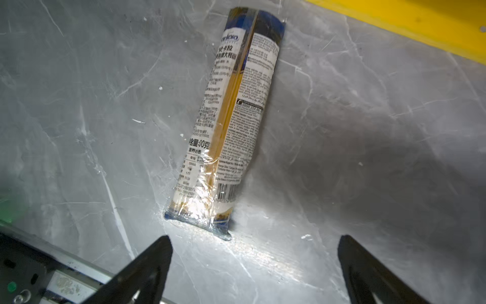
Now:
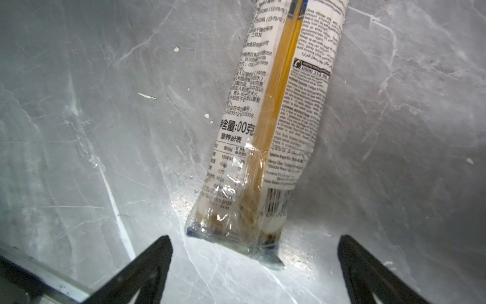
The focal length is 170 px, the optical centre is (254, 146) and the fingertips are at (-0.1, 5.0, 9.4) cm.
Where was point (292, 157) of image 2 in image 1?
[235, 163]
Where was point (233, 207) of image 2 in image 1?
[195, 196]
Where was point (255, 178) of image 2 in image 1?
[210, 177]
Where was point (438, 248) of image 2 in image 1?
[341, 224]
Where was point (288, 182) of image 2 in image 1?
[232, 179]
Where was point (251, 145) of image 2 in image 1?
[207, 155]
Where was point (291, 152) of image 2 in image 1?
[234, 160]
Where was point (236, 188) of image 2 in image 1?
[197, 184]
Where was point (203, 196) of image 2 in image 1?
[176, 190]
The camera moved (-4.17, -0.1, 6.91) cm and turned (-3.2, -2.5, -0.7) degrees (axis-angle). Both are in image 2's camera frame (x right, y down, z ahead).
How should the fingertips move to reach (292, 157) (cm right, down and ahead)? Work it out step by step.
Same point in image 1: (235, 163)
Lens distortion: small
Without the rotation = (235, 163) rotated by (3.2, 2.5, 0.7) degrees = (242, 153)
Shift in x = 242 - 292 = -50 px
Pixels from centre = 242 - 254 = -12 px
Depth = (focal length * move right - pixels from centre * move ahead) / shift = (170 * (-4.17) - (-12) * 6.91) / (-50) = (-708.9 - (-82.92)) / (-50) = -625.98 / (-50) = 12.5 cm
Right of the camera = (x - centre x) * depth / focal length = (292 - 254) * 12.5 / 170 = 2.8 cm
Down from the camera = (y - centre y) * depth / focal length = (157 - 146) * 12.5 / 170 = 0.8 cm
From the fingertips = (right, down, depth) - fingertips = (2.8, 0.8, 12.5) - (-0.1, 5.0, 9.4) = (2.9, -4.2, 3.1) cm
If I closed now, would that point be between the fingertips? no
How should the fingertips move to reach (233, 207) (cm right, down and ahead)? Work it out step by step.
Same point in image 1: (195, 196)
Lens distortion: small
Without the rotation = (195, 196) rotated by (3.2, 2.5, 0.7) degrees = (203, 185)
Shift in x = 203 - 233 = -30 px
Pixels from centre = 203 - 254 = -51 px
Depth = (focal length * move right - pixels from centre * move ahead) / shift = (170 * (-4.17) - (-51) * 6.91) / (-30) = (-708.9 - (-352.41)) / (-30) = -356.49 / (-30) = 11.9 cm
Right of the camera: about -1.5 cm
Down from the camera: about 4.0 cm
From the fingertips = (right, down, depth) - fingertips = (-1.5, 4.0, 11.9) - (-0.1, 5.0, 9.4) = (-1.4, -1.0, 2.5) cm
If I closed now, would that point be between the fingertips? no
